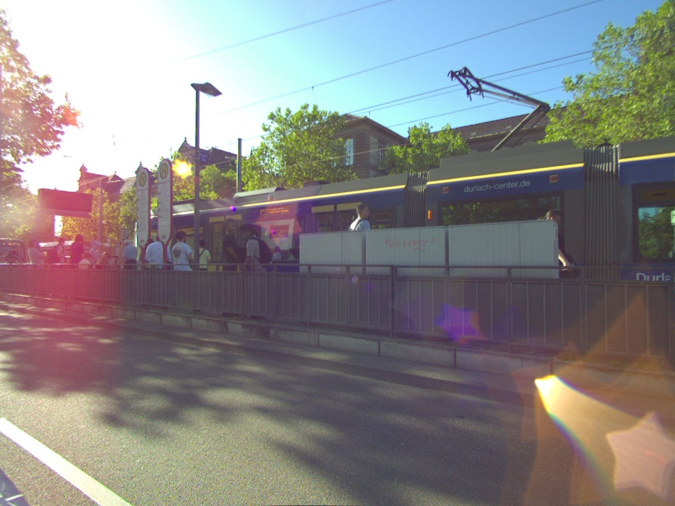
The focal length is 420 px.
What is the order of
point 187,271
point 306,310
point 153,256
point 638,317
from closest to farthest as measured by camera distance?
point 638,317 → point 306,310 → point 187,271 → point 153,256

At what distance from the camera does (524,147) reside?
27.9 ft

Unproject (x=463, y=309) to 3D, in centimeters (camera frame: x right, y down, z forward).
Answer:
(148, 65, 507)

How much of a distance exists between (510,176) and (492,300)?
4.25m

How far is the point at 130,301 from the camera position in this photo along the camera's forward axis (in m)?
9.20

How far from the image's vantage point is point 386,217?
9.73 m

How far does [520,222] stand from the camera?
4805mm

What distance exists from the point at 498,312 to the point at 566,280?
766 mm

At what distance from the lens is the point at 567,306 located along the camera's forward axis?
4489 mm

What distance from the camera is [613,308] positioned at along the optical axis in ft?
13.9

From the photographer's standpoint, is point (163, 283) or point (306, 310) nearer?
point (306, 310)

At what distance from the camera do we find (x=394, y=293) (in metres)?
5.52

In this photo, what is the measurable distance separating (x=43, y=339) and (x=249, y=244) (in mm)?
4362

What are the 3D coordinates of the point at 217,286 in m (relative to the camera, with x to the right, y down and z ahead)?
(-2.18, 0.59, 7.49)

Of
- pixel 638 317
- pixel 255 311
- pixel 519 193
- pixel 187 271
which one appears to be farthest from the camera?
pixel 187 271

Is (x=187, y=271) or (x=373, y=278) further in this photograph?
(x=187, y=271)

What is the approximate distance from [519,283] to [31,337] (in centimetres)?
845

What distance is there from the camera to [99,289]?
10.0 metres

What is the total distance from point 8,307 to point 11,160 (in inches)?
443

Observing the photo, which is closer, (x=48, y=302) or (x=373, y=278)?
(x=373, y=278)

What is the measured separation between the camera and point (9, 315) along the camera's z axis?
10903 mm

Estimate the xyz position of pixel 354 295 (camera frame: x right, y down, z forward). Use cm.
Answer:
(23, 57, 591)

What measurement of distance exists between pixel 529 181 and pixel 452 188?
1.46 metres
